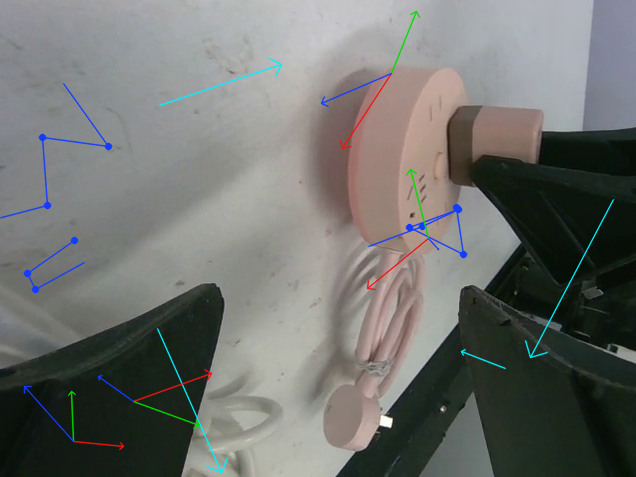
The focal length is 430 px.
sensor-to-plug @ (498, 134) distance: 22.1 cm
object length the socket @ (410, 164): 9.0 cm
